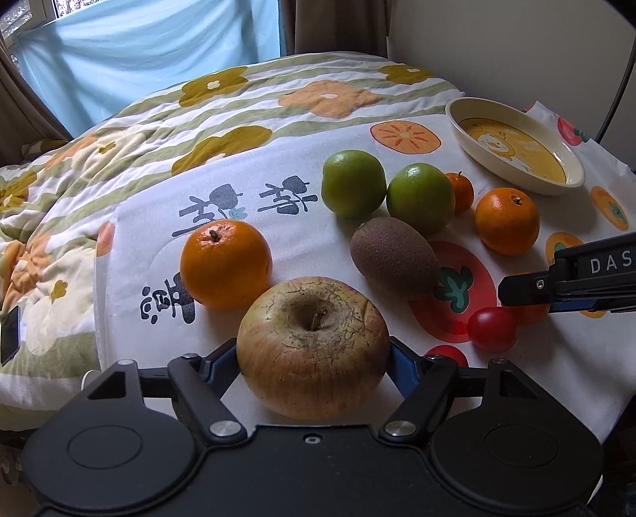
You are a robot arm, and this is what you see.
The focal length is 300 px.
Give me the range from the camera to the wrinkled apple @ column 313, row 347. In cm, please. 11.1 cm
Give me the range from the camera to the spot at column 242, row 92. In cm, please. 83.0 cm
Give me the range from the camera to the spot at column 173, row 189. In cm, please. 27.8 cm
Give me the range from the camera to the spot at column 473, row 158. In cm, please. 28.5 cm
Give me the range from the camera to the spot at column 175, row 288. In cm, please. 20.9 cm
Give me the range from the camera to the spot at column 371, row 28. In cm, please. 108.1 cm
